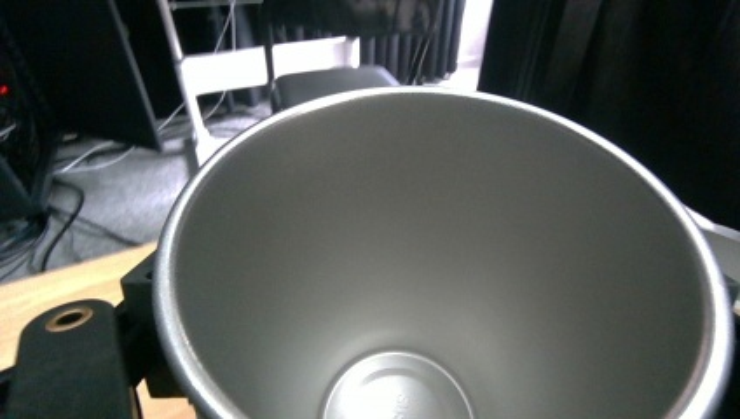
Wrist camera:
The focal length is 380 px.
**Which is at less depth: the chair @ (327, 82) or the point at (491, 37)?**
Should be the chair @ (327, 82).

